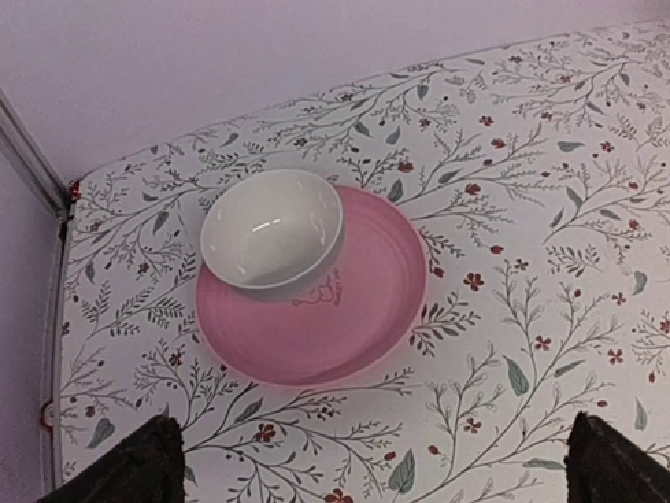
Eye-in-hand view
Would the pink saucer near column 351, row 313 remain out ahead of the end effector after it moves 10 centimetres forward? Write 'missing' for anything that's not in the picture. Yes
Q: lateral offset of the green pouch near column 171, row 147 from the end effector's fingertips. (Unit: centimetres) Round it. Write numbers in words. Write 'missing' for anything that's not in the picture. missing
Locate a white cup with one point. Write 'missing' for anything that's not in the picture. column 273, row 229
